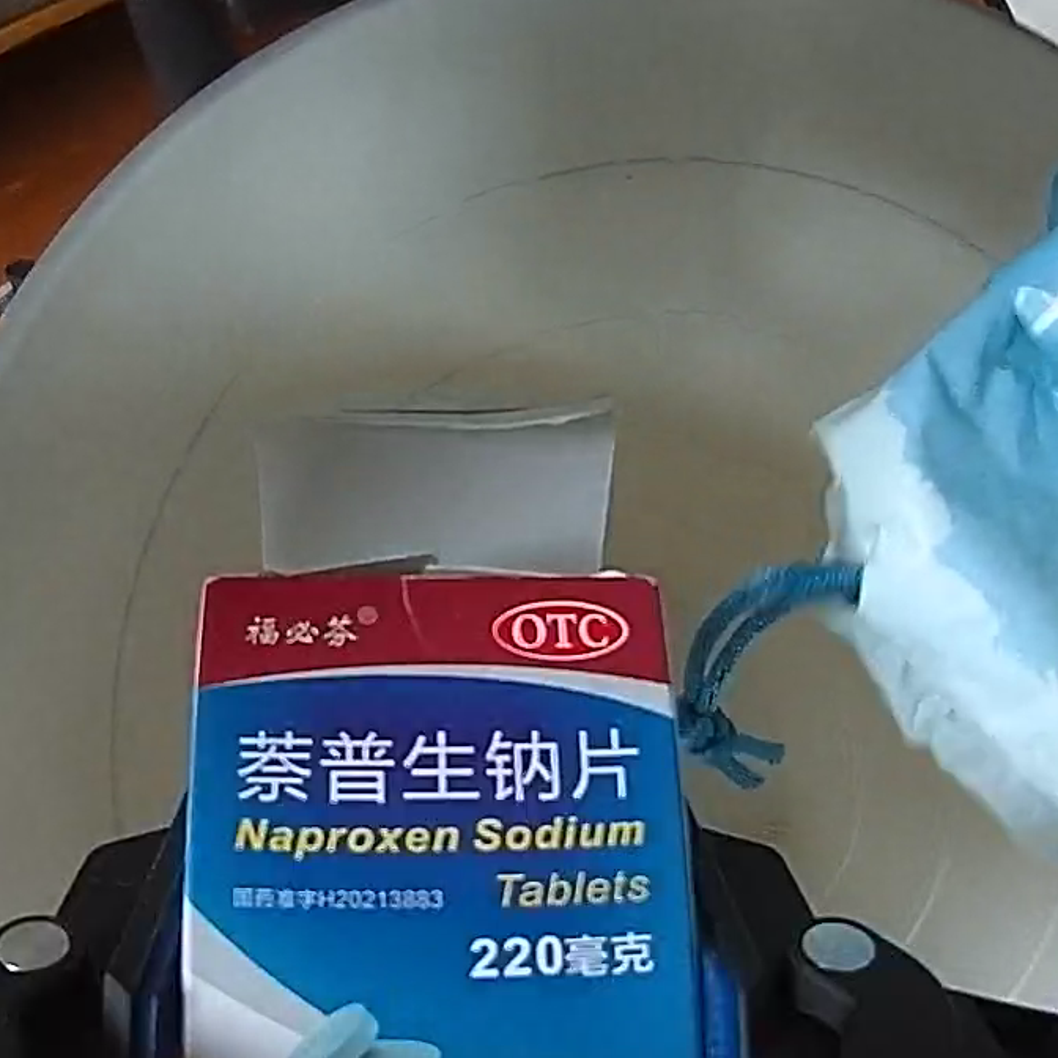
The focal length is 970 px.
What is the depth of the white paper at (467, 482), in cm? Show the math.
Real size ≈ 3.9 cm
Edges: (257, 481), (613, 483)
Apparent size = √((613 - 257)² + (483 - 481)²) = 356 px
Depth = focal length × real size / apparent size = 970 × 3.9 / 356 = 10.6 cm
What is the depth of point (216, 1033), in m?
0.070
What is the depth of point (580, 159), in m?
0.181
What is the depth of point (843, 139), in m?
0.175
